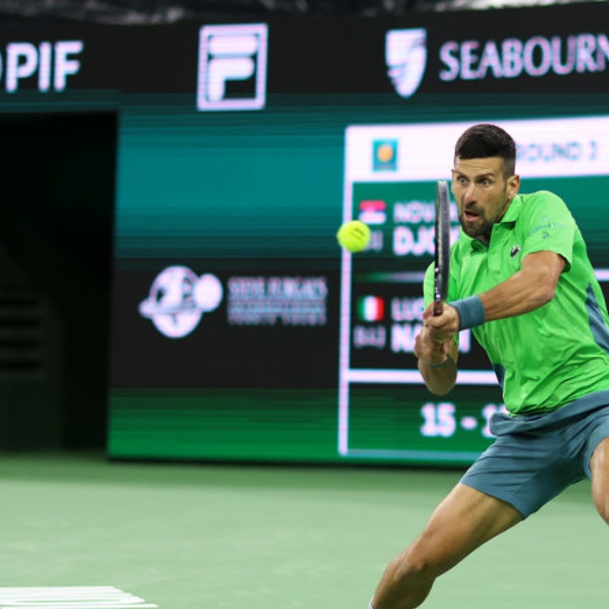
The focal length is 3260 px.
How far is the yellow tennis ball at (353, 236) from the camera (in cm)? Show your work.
Opposite edges: (336, 236), (371, 236)
Real span: about 15.8 cm
Span in the image = 371 - 336 = 35 px
Distance from the camera = focal length * real span / span in the image = 3260 * 15.8 / 35 = 1471.7 cm
